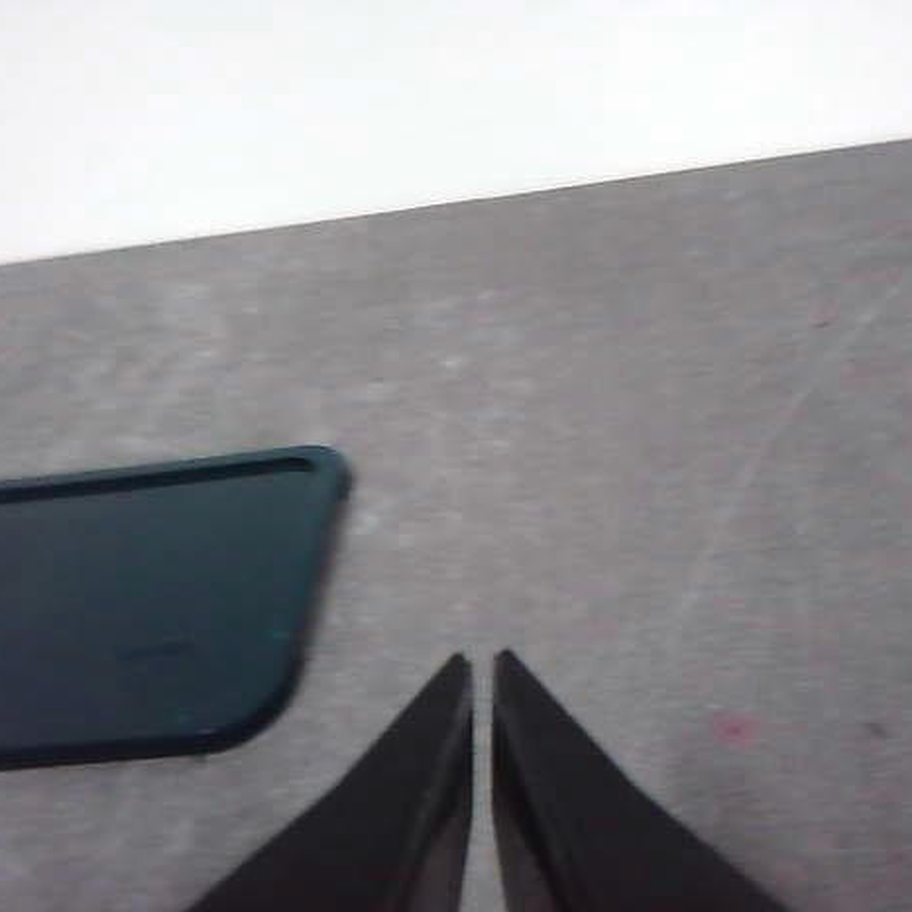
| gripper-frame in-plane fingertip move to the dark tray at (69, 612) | Left by 15 cm, down by 10 cm |
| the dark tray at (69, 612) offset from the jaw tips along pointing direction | 19 cm |
